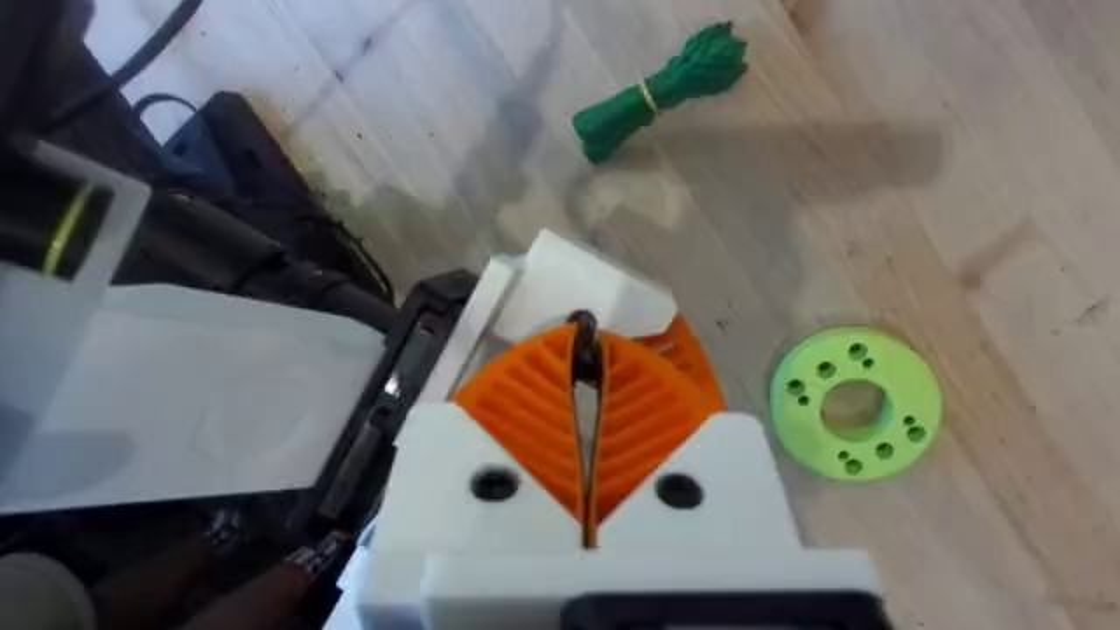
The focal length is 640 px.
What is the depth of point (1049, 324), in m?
0.347
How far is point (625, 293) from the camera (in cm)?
20.6
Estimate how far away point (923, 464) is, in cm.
37.7
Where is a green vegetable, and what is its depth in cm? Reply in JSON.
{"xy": [664, 88], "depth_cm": 33.8}
